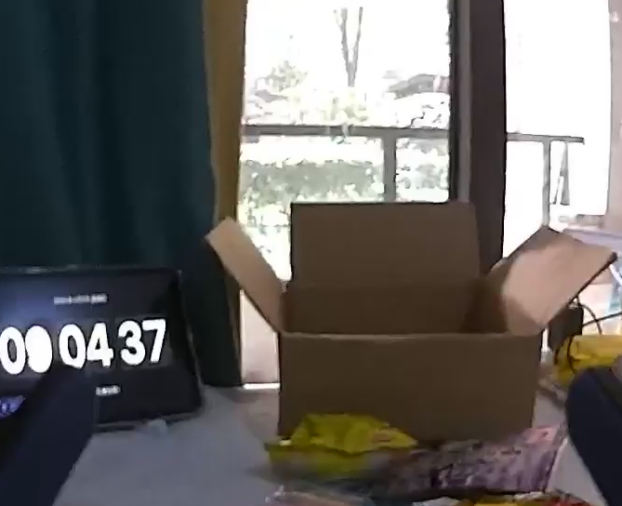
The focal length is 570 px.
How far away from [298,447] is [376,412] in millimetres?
89

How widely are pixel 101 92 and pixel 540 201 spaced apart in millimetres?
729

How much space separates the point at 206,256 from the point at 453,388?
31.4 cm

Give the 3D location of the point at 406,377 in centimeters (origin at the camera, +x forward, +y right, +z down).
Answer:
(54.2, 9.3, 12.2)

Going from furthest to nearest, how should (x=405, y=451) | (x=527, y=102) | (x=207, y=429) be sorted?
(x=527, y=102) → (x=207, y=429) → (x=405, y=451)

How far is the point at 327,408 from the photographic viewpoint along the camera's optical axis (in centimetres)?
54.3

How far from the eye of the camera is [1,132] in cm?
57.4

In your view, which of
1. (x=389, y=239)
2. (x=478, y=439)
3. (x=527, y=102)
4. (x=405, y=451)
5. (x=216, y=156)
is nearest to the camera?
(x=405, y=451)

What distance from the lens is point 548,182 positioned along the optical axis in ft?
3.08

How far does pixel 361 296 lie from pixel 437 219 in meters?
0.16

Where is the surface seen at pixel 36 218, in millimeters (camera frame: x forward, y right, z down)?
(602, -315, -36)

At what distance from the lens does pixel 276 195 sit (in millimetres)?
829

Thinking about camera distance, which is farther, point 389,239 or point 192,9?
point 389,239

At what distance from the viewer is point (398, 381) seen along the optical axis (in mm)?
542

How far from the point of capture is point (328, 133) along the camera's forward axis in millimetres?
826

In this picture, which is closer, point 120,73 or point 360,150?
point 120,73

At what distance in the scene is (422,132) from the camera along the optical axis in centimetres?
84.7

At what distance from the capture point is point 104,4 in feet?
1.87

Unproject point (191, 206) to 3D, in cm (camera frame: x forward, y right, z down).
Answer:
(63.7, -13.6, -5.2)

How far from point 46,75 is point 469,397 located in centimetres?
57.1

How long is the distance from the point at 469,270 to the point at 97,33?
0.58m

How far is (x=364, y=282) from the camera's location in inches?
30.89
